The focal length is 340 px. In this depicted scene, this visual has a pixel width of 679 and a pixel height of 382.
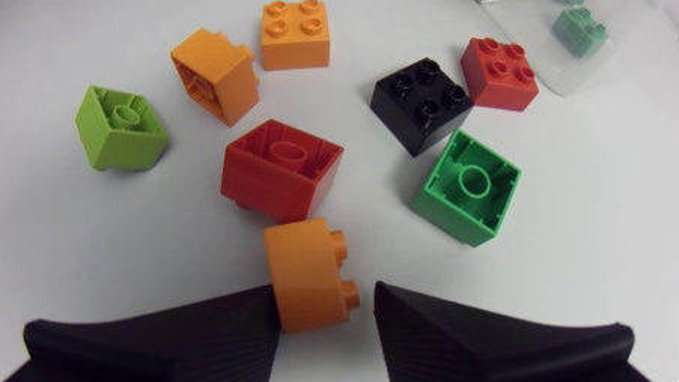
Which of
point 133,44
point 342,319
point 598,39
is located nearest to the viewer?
point 342,319

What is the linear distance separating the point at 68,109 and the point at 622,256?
1.038ft

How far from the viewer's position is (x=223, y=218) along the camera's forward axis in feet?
0.426

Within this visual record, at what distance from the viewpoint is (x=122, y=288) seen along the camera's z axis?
0.378ft

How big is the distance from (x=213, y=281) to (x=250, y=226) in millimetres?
26

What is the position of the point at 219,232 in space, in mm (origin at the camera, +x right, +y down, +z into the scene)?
(-47, 16, 128)

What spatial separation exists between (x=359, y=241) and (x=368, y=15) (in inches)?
5.17

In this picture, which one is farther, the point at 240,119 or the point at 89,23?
the point at 89,23

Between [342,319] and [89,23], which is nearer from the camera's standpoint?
[342,319]

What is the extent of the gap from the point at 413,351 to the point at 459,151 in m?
0.091

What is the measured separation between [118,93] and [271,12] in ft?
0.268

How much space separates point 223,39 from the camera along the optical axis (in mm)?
126

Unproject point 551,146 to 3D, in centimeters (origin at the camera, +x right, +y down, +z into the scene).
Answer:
(11.2, -2.4, 15.5)

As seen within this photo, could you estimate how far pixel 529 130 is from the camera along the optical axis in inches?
6.20

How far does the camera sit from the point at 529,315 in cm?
12.2

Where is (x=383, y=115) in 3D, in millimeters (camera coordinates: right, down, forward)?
(19, -33, 147)

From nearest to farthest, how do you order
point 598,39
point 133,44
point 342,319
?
point 342,319 → point 598,39 → point 133,44

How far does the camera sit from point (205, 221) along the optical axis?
0.422 feet

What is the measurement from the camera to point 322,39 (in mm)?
145

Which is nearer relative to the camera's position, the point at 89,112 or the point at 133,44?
the point at 89,112

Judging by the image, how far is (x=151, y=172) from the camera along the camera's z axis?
13.5cm

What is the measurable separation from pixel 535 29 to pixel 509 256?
13.2 centimetres

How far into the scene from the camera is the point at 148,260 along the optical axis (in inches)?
4.75
